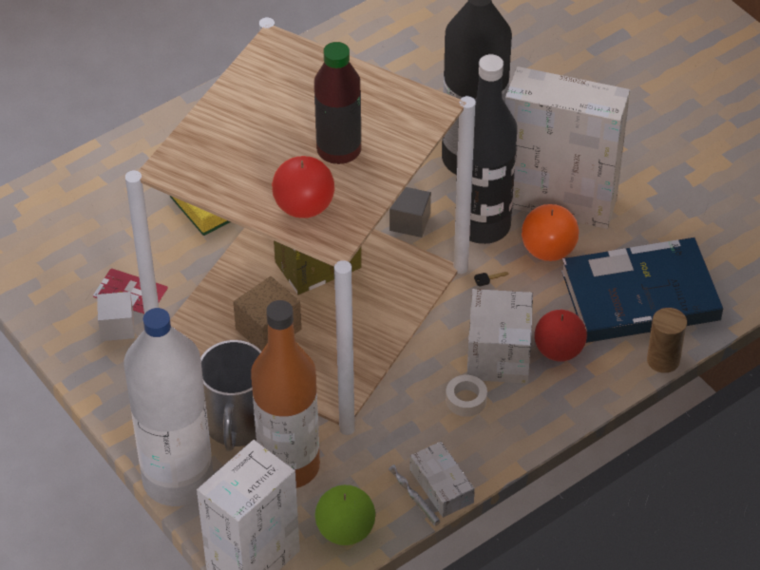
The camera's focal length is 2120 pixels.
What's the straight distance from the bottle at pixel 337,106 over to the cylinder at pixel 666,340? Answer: roughly 0.5 meters
